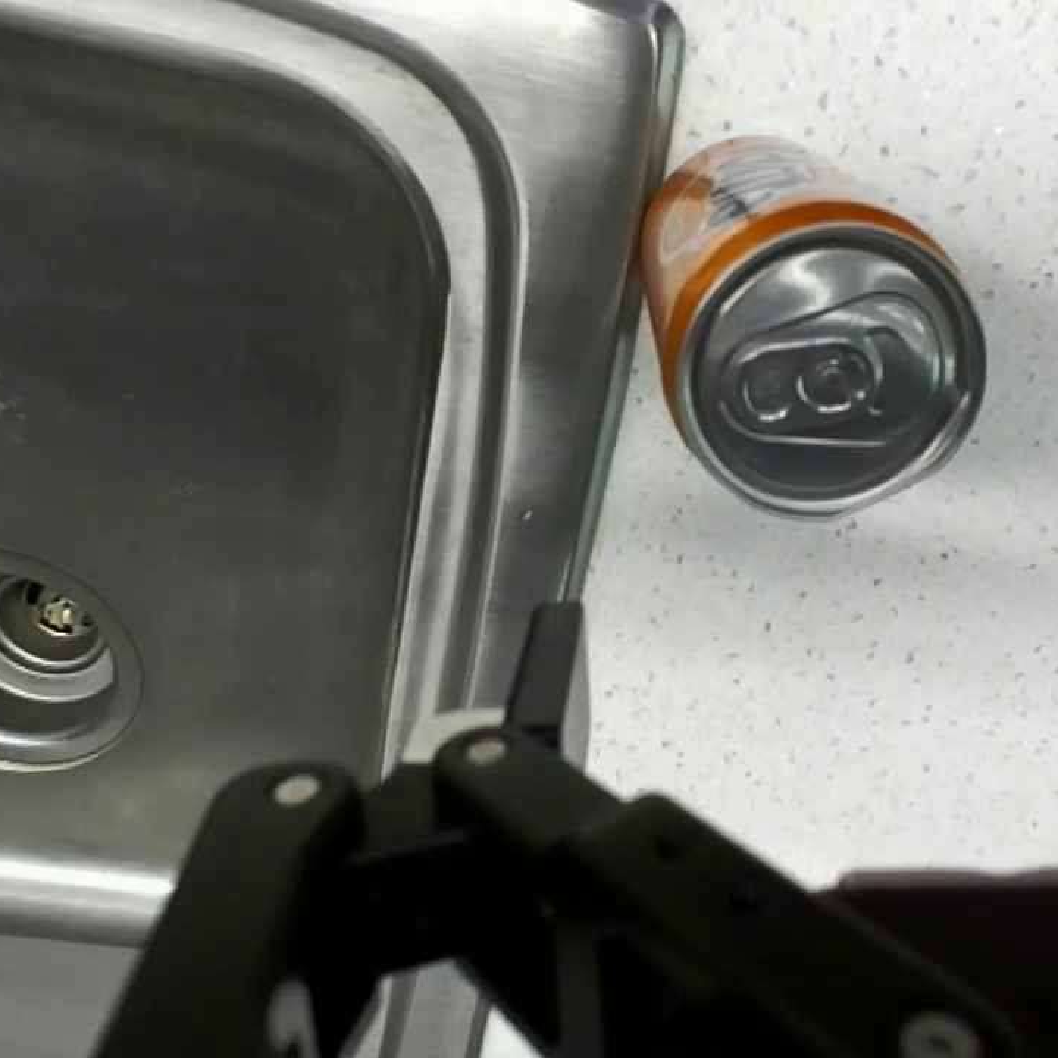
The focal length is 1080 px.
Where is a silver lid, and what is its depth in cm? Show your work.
Position in the image: (829, 379)
Edge pixels: (691, 440), (968, 301)
Span in the image = sqrt((968 - 691)^2 + (440 - 301)^2) = 310 px
True span: about 5.2 cm
Distance = focal length * true span / span in the image = 1080 * 5.2 / 310 = 18.1 cm
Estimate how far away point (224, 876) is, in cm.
9.6
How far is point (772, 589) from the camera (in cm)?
33.0
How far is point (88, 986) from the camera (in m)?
0.474
